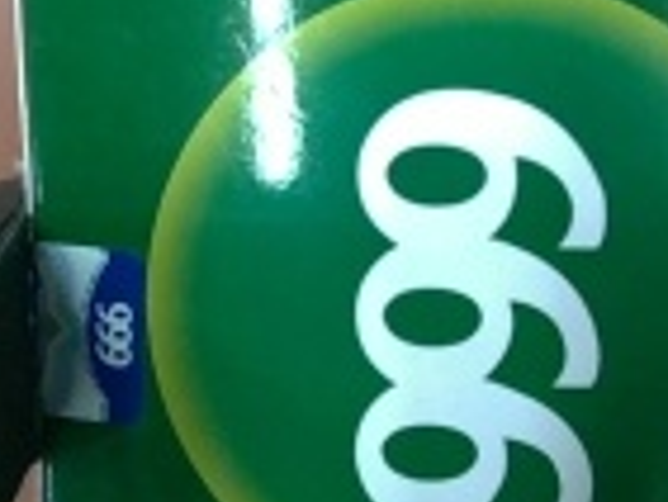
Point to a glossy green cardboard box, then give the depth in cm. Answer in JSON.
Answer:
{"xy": [471, 281], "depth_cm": 8.5}

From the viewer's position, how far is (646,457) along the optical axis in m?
0.09

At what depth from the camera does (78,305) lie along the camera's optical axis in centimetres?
8.9

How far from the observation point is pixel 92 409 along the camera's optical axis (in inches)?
3.58

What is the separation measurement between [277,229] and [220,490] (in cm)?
2.4

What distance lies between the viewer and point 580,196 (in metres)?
0.08

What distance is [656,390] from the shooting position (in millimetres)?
86

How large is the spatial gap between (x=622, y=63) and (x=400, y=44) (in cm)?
1.8

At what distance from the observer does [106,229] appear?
87 mm

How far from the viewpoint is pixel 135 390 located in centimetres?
9.0

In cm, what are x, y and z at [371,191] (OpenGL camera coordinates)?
(0.3, 0.5, -8.4)

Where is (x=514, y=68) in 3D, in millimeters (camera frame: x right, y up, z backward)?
(14, 15, -81)

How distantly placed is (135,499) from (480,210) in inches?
1.54

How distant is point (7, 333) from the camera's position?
8.5 centimetres
